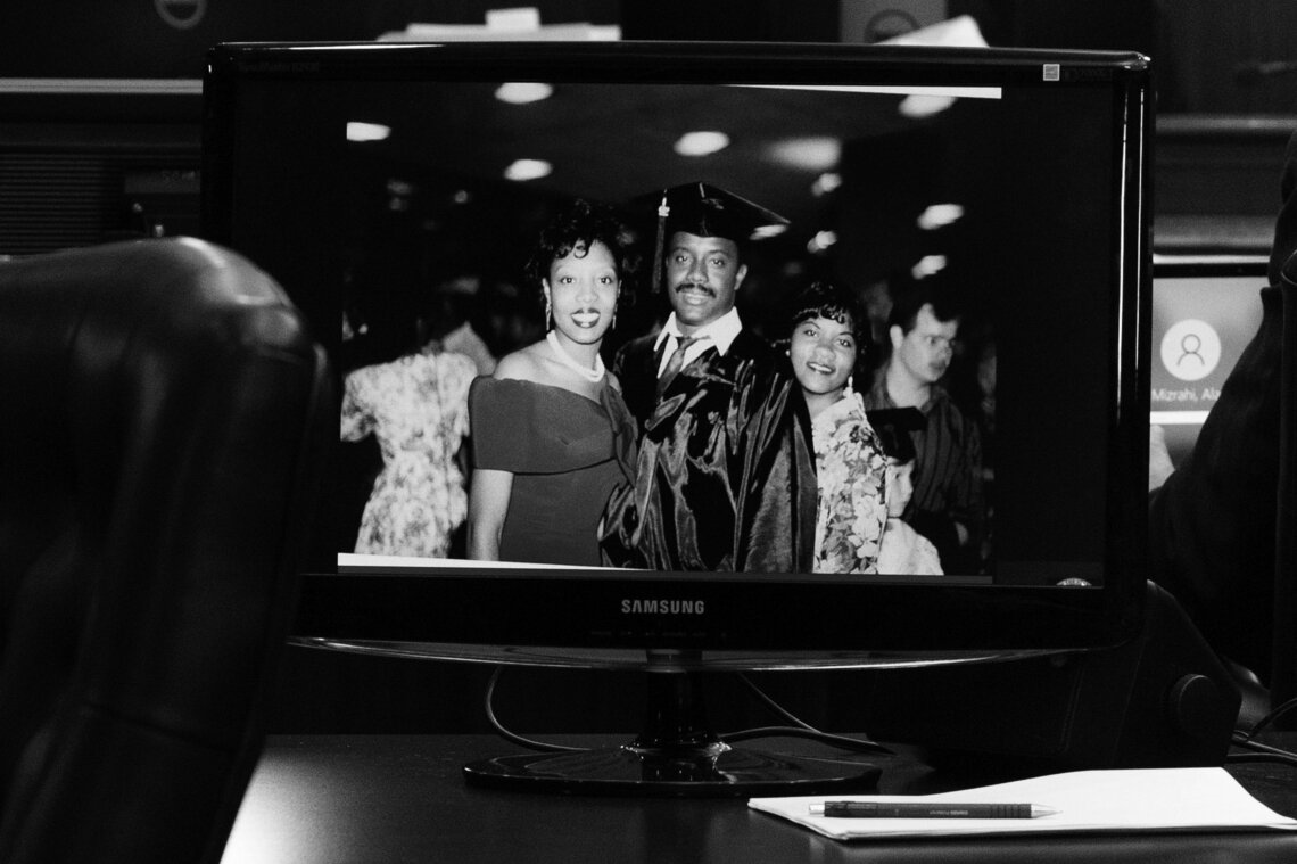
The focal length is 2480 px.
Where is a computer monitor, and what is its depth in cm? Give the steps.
Location: (851, 212)
Opposite edges: (209, 212), (1142, 406)
Size in pixels = √((1142 - 209)² + (406 - 212)²) = 953 px
Physical size ≈ 57.5 cm
Depth = focal length · physical size / size in pixels = 2480 · 57.5 / 953 = 149.6 cm
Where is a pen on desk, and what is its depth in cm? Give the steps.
Location: (925, 808)
Opposite edges: (811, 808), (1057, 811)
Size in pixels = √((1057 - 811)² + (811 - 808)²) = 246 px
Physical size ≈ 13.2 cm
Depth = focal length · physical size / size in pixels = 2480 · 13.2 / 246 = 133.1 cm
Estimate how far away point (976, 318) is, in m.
1.485
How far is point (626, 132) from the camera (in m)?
1.490
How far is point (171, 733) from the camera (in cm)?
97.3
